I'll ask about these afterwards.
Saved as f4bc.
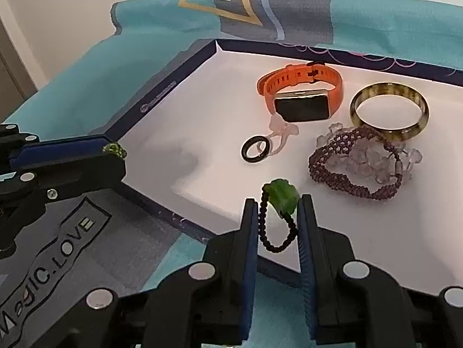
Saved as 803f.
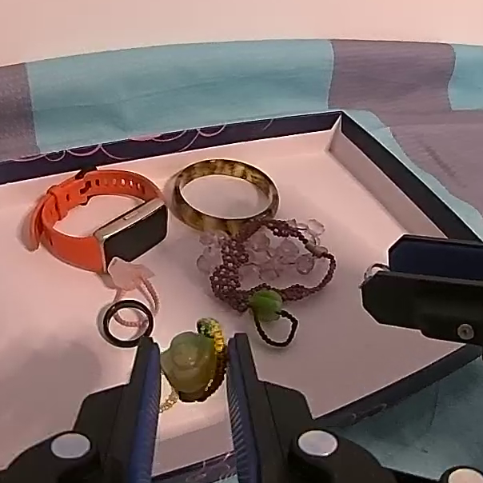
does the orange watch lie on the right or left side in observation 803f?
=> left
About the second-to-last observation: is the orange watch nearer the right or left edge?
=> right
